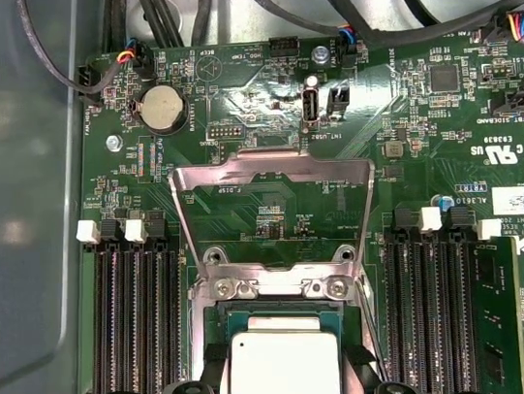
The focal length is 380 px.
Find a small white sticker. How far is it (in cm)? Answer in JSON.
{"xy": [509, 200], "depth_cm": 15.5}
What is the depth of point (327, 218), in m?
0.162
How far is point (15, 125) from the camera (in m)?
0.140
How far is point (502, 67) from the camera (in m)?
0.160
